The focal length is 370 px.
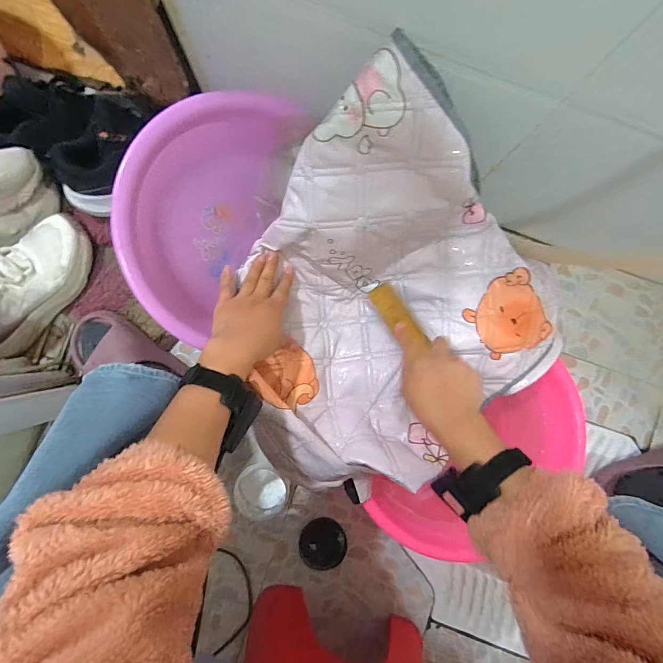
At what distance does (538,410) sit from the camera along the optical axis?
604 millimetres

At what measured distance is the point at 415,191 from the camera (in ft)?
1.389

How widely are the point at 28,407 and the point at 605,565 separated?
0.665 metres

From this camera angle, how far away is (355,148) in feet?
1.292

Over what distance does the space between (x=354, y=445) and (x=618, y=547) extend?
272 mm

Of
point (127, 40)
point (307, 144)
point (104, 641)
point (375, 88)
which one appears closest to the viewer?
point (104, 641)

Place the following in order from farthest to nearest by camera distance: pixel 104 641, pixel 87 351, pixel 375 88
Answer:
pixel 87 351 → pixel 375 88 → pixel 104 641

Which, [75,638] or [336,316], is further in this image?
[336,316]

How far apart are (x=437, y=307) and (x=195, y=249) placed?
1.232 feet

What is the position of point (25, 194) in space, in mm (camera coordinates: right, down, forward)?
(-438, -197, 527)

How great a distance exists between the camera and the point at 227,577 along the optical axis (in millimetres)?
645

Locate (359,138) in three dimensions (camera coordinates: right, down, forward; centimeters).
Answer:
(2.9, -20.4, 38.7)

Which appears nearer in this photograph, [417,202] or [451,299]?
[417,202]

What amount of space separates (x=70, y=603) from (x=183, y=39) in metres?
0.591

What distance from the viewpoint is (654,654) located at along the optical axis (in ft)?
0.764

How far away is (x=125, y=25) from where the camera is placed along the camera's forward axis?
44.3 cm

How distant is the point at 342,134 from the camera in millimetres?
385

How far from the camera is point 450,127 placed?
0.382 meters

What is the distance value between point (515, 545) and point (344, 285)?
1.189ft

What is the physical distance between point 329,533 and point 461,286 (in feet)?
1.565

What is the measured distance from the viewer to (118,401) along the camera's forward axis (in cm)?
42.6

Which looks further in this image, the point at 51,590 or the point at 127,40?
the point at 127,40

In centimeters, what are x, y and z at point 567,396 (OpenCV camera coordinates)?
(36.3, 10.1, 56.6)
